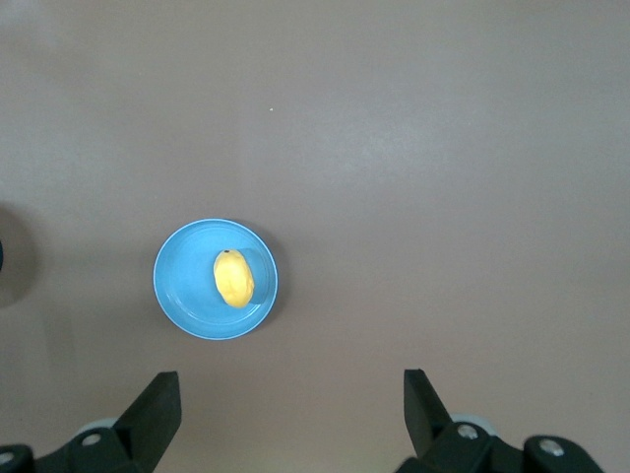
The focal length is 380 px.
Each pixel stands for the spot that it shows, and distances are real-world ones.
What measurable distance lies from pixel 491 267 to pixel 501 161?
0.566 feet

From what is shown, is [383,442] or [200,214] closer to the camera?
[200,214]

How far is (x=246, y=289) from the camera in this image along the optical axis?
0.567 m

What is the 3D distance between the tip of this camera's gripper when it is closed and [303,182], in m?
0.466

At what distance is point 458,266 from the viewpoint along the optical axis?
0.624m

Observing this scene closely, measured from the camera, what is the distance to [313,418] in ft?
2.157

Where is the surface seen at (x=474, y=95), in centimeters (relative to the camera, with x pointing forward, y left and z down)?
(58.9, -24.5, -22.3)

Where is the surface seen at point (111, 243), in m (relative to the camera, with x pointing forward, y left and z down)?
(0.616, 0.334, 0.009)

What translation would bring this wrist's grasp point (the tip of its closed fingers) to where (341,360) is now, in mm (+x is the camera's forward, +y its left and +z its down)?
(480, -51, 147)

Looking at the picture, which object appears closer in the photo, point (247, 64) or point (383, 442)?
point (247, 64)

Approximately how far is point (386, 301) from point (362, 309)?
0.042 metres

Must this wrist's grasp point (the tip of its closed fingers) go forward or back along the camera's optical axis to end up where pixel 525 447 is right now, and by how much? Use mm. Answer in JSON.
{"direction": "back", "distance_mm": 64}

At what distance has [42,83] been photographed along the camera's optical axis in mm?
581

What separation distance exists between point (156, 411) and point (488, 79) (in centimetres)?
63.8

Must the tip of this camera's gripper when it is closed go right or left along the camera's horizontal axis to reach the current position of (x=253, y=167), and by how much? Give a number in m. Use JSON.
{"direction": "left", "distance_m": 0.090}

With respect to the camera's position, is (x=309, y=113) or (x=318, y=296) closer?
(x=309, y=113)

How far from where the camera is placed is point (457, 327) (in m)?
0.638

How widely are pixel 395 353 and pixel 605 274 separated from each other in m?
0.373

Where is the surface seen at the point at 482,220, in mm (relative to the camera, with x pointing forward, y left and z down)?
(615, -268, -29)

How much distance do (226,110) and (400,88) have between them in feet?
0.887

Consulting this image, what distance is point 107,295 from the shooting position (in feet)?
2.057

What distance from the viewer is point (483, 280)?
0.628m

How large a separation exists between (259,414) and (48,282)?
41.6 cm

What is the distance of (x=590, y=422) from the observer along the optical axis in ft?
2.172

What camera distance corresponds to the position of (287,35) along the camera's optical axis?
0.575 metres
